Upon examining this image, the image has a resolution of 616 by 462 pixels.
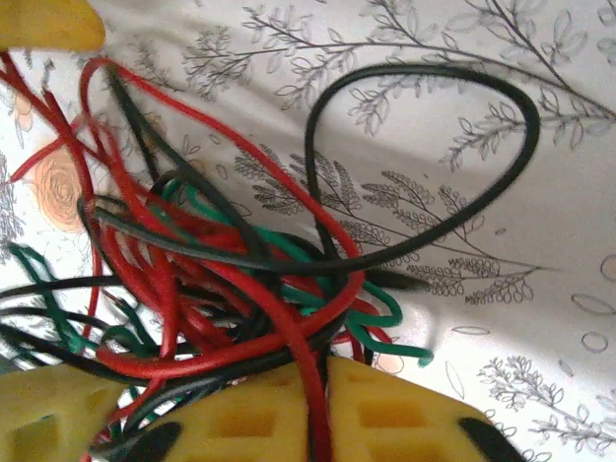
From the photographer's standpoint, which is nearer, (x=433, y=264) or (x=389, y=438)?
(x=389, y=438)

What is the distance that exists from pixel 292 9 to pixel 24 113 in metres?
0.137

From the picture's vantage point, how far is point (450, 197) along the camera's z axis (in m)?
0.116

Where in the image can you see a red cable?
[317, 389]

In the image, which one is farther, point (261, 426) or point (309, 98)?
point (309, 98)

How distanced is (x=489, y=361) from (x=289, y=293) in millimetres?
68

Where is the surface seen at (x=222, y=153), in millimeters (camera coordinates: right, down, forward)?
(-32, -29, 142)

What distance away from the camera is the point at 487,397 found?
0.123 metres

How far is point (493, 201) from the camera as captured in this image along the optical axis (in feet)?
0.357

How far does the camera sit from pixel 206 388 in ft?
0.274

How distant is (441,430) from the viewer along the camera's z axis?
6.0cm

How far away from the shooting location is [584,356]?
0.110m

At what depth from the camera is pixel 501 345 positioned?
0.390 ft

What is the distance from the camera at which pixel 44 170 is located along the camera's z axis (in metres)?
0.179

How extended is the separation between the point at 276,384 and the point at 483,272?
74 millimetres

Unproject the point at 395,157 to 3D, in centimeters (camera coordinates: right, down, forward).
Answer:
(2.7, -2.3, 12.0)

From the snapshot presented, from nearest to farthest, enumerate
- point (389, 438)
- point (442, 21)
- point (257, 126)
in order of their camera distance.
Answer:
1. point (389, 438)
2. point (442, 21)
3. point (257, 126)

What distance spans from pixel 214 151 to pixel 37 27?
60 millimetres
